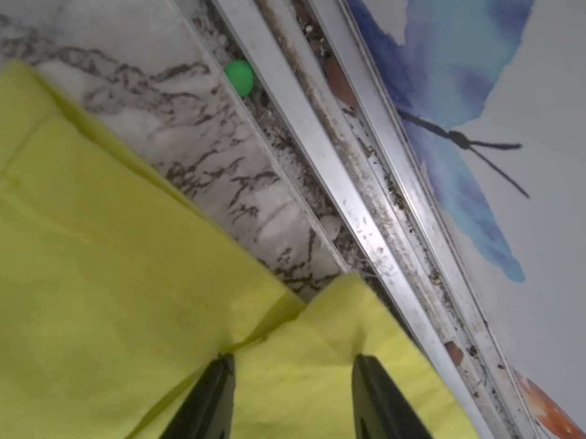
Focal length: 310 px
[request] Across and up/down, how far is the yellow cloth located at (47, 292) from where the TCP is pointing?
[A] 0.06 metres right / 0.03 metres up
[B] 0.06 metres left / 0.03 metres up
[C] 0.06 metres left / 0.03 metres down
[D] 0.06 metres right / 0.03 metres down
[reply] [B]
